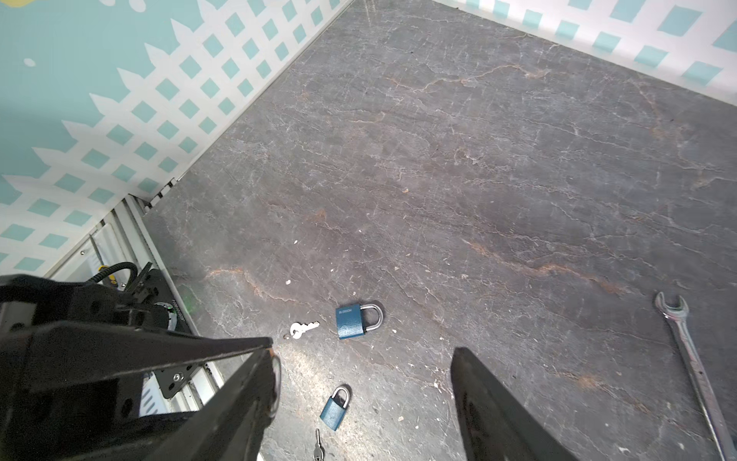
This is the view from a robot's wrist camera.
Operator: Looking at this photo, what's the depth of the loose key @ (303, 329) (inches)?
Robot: The loose key @ (303, 329) sits about 14.3 inches away.
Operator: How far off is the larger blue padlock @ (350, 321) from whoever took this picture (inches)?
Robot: Close to 13.3 inches.
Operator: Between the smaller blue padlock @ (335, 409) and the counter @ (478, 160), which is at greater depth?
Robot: The counter is deeper.
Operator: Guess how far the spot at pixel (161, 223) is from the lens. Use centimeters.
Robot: Somewhere near 50.4 centimeters.
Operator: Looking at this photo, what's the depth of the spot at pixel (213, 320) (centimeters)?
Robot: Somewhere near 40.5 centimeters.
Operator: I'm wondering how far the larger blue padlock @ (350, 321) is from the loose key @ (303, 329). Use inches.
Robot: Estimated: 2.9 inches.
